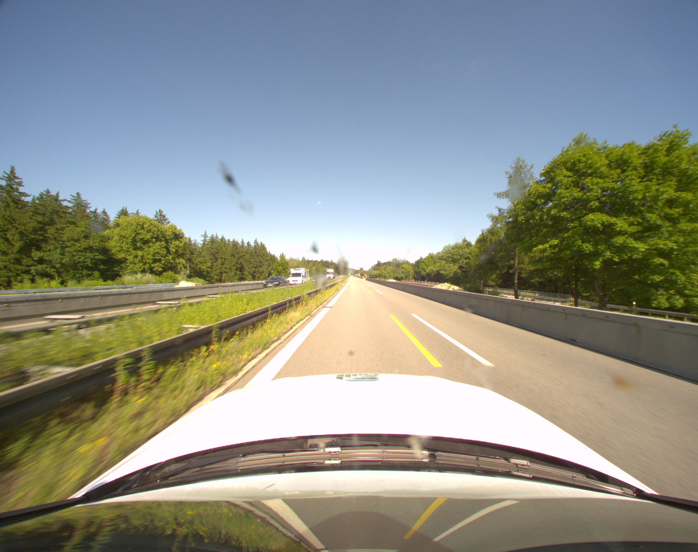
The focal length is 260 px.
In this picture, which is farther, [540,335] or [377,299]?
[377,299]

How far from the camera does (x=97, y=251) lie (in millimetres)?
49946

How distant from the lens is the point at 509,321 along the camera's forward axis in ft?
26.5

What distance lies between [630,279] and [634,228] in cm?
320

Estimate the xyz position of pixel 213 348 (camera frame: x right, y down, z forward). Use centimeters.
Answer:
(-225, 118, 419)

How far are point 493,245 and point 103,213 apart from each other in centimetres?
9942

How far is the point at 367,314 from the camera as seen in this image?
34.5 ft

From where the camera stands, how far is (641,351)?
4370 mm

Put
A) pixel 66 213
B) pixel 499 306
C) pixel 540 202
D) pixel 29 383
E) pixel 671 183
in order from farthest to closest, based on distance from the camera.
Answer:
pixel 66 213 → pixel 540 202 → pixel 671 183 → pixel 499 306 → pixel 29 383

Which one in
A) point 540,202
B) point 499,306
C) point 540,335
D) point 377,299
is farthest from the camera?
point 377,299

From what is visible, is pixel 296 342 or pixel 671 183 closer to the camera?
pixel 296 342

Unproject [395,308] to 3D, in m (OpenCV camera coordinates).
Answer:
(1.96, 1.58, 12.17)

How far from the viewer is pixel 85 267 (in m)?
50.6

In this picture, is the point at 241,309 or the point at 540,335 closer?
the point at 241,309

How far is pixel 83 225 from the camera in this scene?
53.7 m

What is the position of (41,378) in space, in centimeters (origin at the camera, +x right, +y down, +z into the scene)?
(-269, 88, 225)

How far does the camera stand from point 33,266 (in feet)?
152

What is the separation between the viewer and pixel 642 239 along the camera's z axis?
34.6 feet

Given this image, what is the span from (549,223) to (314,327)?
42.2 ft

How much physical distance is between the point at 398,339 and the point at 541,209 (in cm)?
1172

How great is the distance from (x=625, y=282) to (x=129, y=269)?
73.0 m

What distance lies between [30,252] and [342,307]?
67.6 m

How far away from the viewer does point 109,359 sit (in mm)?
2592
